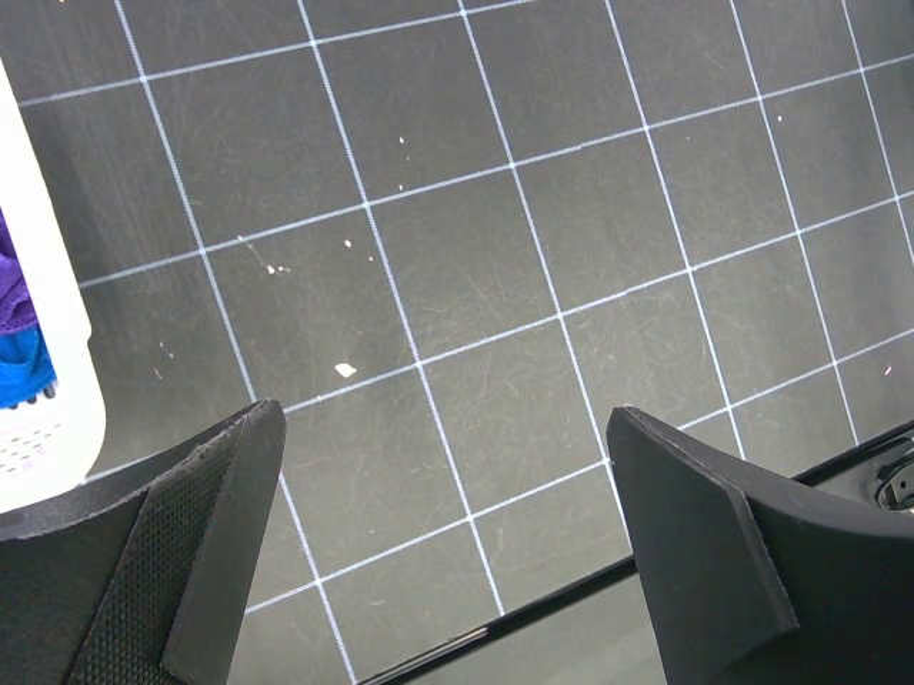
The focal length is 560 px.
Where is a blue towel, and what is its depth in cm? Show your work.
Pixel: (26, 371)
Endpoints: (11, 334), (29, 397)
Apparent size = √((29 - 11)² + (397 - 334)²) = 66 px
Physical size ≈ 3.5 cm
Depth = focal length · physical size / apparent size = 560 · 3.5 / 66 = 29.7 cm
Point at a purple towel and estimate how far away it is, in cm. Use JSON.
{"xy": [17, 313], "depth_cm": 28.0}
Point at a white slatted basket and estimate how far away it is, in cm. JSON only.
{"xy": [62, 438], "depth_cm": 23.1}
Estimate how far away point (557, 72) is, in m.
0.39
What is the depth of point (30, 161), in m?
0.23
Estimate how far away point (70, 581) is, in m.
0.07
